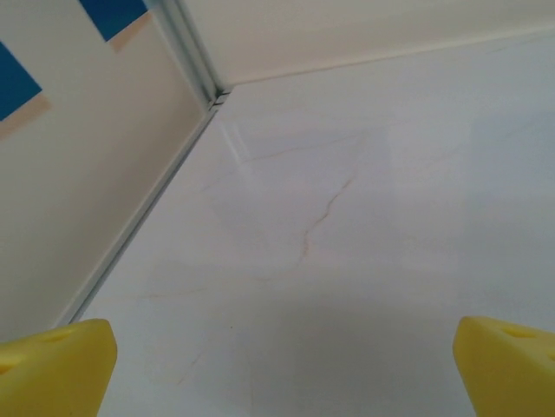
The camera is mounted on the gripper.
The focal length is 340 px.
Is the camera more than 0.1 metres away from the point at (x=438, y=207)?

yes

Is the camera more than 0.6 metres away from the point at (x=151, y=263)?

no

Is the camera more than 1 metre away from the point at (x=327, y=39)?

no

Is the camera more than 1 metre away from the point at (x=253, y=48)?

no

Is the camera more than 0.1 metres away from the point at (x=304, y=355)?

yes

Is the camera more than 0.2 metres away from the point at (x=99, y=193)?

yes

